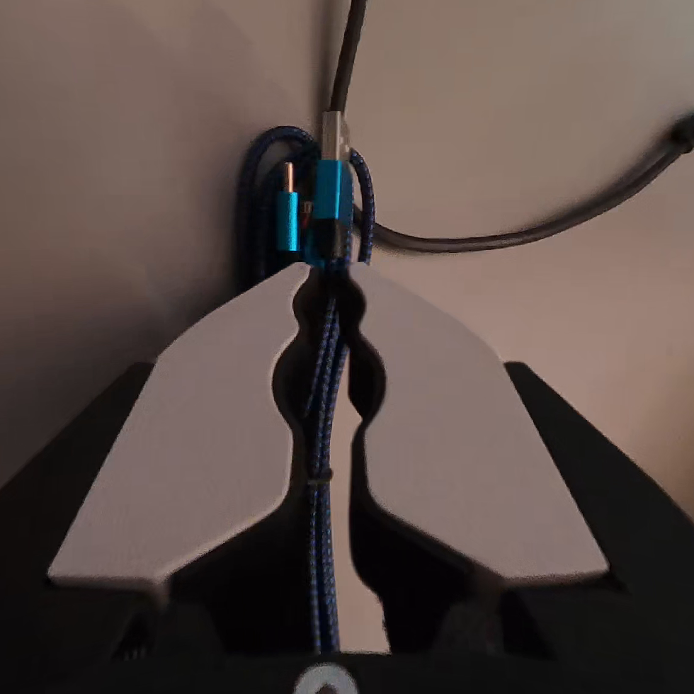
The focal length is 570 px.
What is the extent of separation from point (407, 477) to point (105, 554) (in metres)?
0.038

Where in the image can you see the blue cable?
[322,470]

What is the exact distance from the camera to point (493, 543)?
7.0 centimetres

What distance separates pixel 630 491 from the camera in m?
0.077

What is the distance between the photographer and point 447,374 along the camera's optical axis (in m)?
0.095

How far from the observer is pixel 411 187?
177 mm

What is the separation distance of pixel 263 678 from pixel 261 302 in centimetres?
7.0

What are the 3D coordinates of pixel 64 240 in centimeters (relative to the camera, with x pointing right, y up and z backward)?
(-6.6, 2.5, -13.0)

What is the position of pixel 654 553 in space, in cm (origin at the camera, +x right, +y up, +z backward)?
(3.6, -2.4, -7.0)

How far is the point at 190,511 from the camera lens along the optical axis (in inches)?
2.87

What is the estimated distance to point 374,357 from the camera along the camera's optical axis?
0.322 ft

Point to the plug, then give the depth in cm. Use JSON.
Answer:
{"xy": [330, 205], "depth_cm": 13.8}

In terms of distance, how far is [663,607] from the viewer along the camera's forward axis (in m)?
0.064

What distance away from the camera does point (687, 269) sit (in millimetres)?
245
